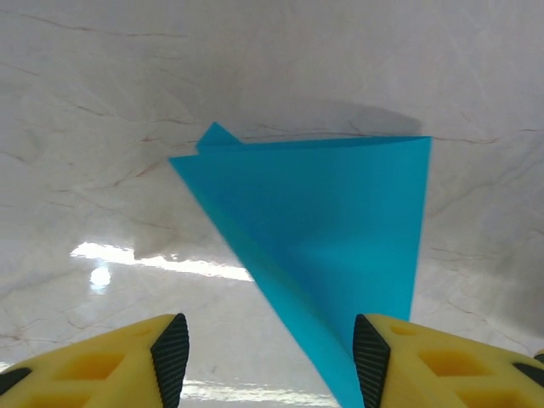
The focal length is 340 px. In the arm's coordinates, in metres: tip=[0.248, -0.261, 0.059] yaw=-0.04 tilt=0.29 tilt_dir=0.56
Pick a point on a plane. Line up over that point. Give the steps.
Plane: at (340, 229)
Going straight down, the gripper lands at: (244, 265)
Offset right in the image ≈ 0.035 m
Offset up in the image ≈ 0.015 m
Image right, in the arm's axes = (cos(yaw), sin(yaw)) = (cos(-0.04), sin(-0.04)) = (0.999, -0.040)
Image up, in the arm's axes = (-sin(yaw), cos(yaw)) = (0.040, 0.999)
Move = offset right × image right + offset up × image up = 0.035 × (0.999, -0.040) + 0.015 × (0.040, 0.999) = (0.036, 0.014) m
New position = tip + move = (0.248, -0.261) + (0.036, 0.014) = (0.284, -0.247) m
Length of the move = √(0.036² + 0.014²) = 0.039 m
Lined up before the move (within 0.02 m)? 0.039 ≥ 0.02, so no
